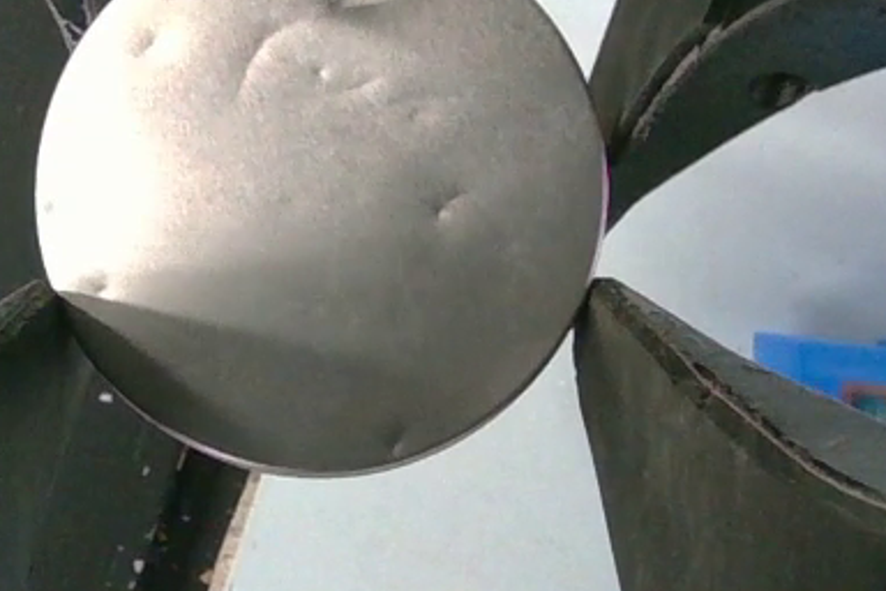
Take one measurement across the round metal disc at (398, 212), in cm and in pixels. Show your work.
Physical span ≈ 7.9 cm
Endpoints: (41, 156), (597, 244)
Span in the image = sqrt((597 - 41)^2 + (244 - 156)^2) = 563 px
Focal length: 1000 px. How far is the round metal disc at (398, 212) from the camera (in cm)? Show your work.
Depth = focal length * physical span / span in the image = 1000 * 7.9 / 563 = 14.0 cm
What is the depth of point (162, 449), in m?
0.361
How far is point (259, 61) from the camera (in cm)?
14.1
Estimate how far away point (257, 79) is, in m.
0.141
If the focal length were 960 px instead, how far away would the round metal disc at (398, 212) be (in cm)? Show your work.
Depth = focal length * physical span / span in the image = 960 * 7.9 / 563 = 13.5 cm
